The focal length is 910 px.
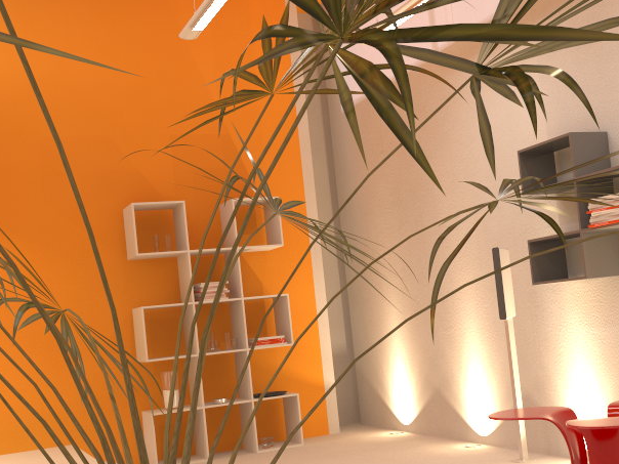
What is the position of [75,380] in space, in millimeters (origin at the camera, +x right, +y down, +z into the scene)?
(-428, 272, 1666)

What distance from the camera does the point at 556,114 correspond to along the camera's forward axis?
5332 millimetres

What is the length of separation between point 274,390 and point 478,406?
1931mm

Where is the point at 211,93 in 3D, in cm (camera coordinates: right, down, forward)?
(-81, -115, 766)

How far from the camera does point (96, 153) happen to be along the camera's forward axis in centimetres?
725

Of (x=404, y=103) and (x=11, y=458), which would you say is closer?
(x=404, y=103)

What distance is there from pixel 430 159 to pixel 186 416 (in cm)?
280

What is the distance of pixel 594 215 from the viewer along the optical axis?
15.3ft

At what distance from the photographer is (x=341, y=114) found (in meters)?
8.12

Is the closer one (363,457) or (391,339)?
(363,457)

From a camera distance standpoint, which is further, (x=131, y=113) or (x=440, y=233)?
(x=131, y=113)

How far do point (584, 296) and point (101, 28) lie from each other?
14.4 feet

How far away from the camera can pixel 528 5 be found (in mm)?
1756

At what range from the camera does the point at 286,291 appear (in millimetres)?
7684

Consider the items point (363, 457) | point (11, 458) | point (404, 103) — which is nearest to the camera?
point (404, 103)

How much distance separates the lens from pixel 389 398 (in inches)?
297

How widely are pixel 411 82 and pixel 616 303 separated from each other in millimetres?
2673

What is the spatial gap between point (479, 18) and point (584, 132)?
149 centimetres

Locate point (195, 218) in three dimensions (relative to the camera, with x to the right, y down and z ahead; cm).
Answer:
(-93, -11, 747)

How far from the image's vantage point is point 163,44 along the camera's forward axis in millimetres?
7564

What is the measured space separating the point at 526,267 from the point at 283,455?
2378 mm

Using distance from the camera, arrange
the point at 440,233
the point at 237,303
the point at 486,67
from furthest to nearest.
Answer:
the point at 237,303 → the point at 440,233 → the point at 486,67

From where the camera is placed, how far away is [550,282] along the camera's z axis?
16.6 feet
